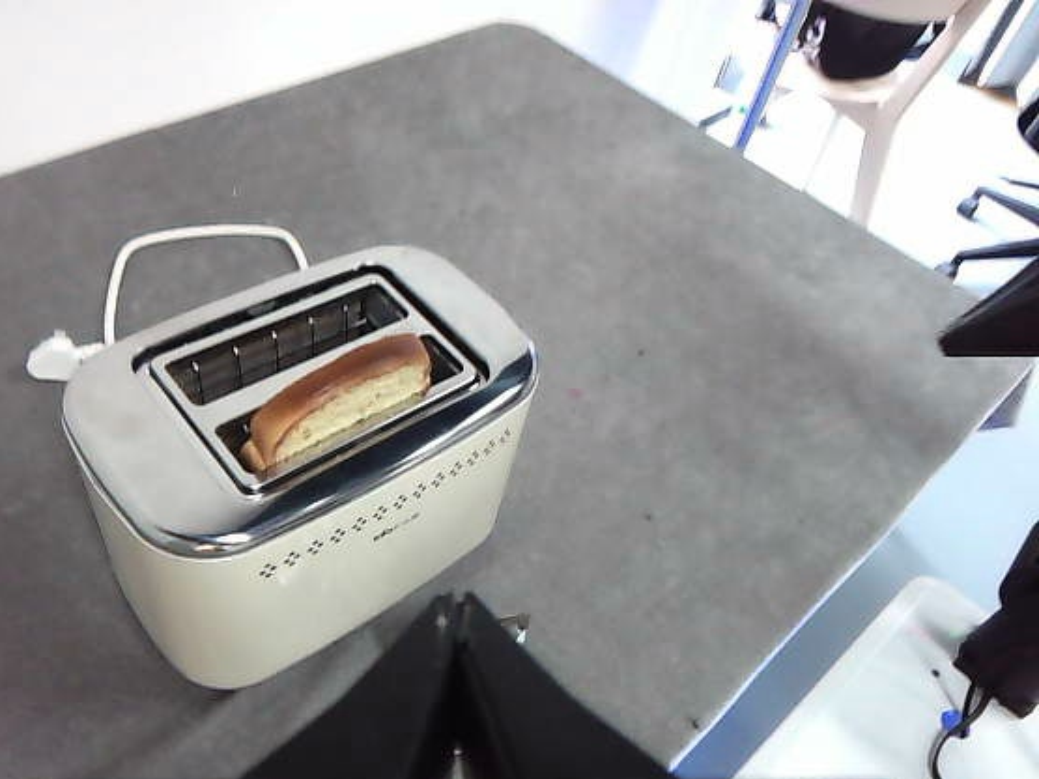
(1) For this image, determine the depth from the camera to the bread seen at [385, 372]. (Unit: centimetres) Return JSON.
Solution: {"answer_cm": 42}
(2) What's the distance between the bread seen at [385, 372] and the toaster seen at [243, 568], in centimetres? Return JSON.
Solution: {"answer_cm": 12}
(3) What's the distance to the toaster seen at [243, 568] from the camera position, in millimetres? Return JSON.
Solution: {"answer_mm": 403}
